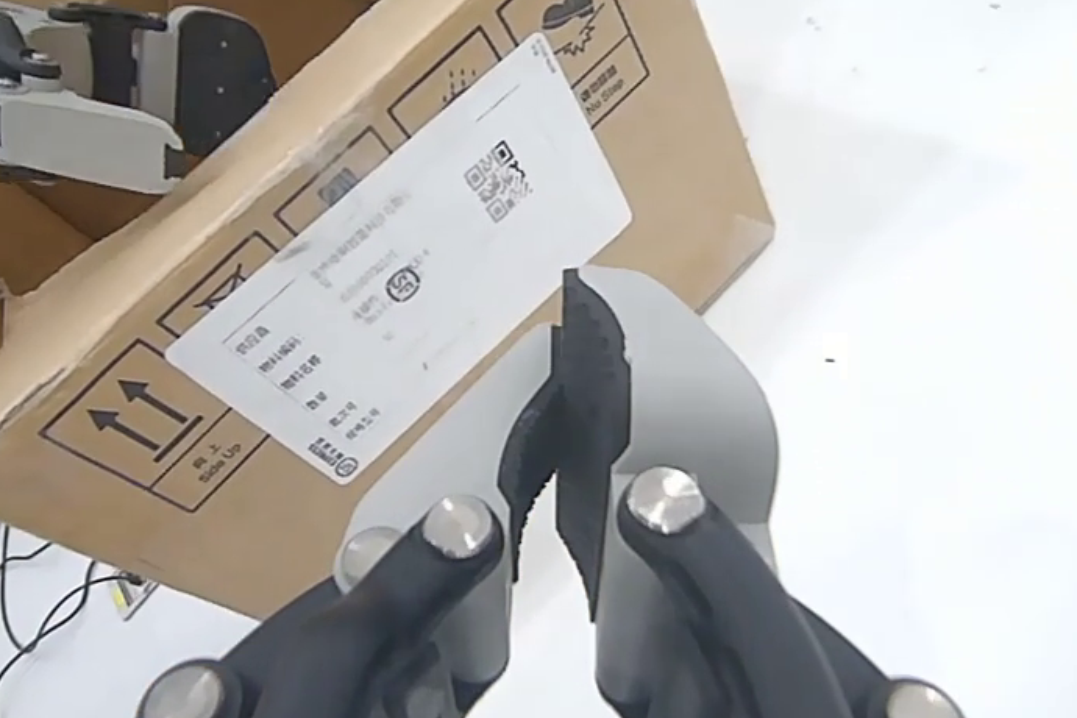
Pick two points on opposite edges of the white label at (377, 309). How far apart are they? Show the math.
Actual size ~ 12.4 cm
Edge pixels: (252, 420), (588, 126)
Size in the image = sqrt((588 - 252)**2 + (420 - 126)**2) = 446 px
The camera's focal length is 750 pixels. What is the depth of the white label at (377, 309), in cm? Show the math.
Distance = focal length * actual size / size in the image = 750 * 12.4 / 446 = 20.9 cm
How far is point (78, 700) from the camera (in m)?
1.186
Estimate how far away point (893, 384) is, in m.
0.246
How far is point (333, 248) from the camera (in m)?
0.192
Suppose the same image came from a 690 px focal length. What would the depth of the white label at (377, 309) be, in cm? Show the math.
Distance = focal length * actual size / size in the image = 690 * 12.4 / 446 = 19.2 cm
